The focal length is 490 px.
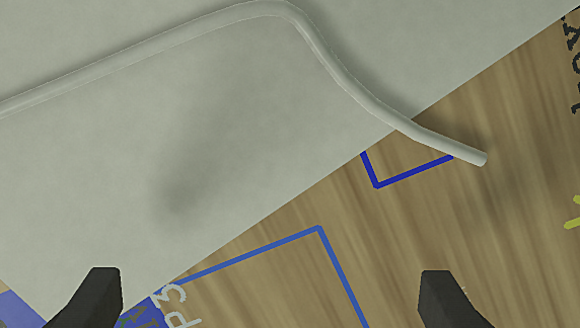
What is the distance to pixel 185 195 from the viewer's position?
17.7 cm

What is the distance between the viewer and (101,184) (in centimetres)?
17.4

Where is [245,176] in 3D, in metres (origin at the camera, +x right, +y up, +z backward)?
(-0.016, -0.005, -0.175)

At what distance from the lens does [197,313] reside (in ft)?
0.645

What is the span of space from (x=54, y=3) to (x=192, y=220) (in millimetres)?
87

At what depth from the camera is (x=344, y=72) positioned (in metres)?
0.158

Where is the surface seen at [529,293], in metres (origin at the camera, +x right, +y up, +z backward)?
(0.094, -0.051, -0.197)

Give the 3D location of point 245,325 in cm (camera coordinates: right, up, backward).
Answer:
(-1.8, -6.6, -19.9)

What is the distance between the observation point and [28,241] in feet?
0.596

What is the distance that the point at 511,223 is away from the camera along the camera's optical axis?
0.611 feet

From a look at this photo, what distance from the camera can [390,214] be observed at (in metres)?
0.183

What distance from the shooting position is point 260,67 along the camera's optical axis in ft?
0.530

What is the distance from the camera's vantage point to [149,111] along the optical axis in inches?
6.52
